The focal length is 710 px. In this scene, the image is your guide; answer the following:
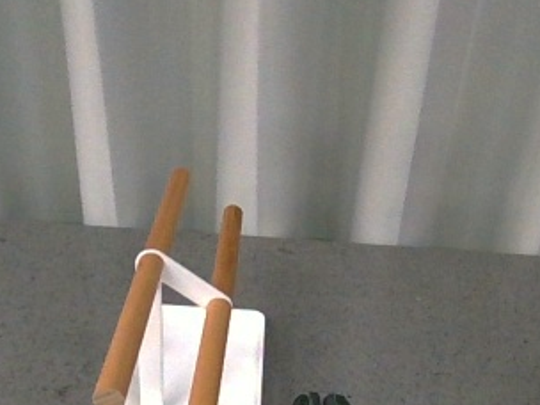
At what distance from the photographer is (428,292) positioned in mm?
660

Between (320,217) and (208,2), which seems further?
(320,217)

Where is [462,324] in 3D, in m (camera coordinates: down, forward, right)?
(0.106, 0.616, 0.168)

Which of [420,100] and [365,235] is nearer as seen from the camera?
[420,100]

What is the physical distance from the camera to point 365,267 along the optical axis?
0.69 metres

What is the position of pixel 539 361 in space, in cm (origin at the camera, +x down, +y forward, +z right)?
(12.9, 57.2, 21.9)

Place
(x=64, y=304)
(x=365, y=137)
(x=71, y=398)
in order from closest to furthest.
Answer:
(x=71, y=398), (x=64, y=304), (x=365, y=137)

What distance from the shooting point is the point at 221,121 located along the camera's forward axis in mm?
678

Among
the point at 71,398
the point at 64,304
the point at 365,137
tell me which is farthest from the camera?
the point at 365,137

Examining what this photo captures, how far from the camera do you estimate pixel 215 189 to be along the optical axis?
719 millimetres

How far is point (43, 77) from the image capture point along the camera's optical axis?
2.220 feet

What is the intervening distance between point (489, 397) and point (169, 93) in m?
0.39

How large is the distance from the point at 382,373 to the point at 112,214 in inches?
12.89

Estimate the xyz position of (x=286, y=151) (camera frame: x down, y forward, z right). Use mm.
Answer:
(-47, 686, 16)

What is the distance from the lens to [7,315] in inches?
22.83

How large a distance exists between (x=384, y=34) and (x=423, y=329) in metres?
0.26

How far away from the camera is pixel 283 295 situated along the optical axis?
2.088ft

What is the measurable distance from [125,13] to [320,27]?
0.17 meters

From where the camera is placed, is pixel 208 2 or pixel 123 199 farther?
pixel 123 199

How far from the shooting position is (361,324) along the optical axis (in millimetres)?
605

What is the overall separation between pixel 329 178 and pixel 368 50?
0.433 feet

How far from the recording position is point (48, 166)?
2.365 ft

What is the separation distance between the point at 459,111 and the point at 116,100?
0.32 m
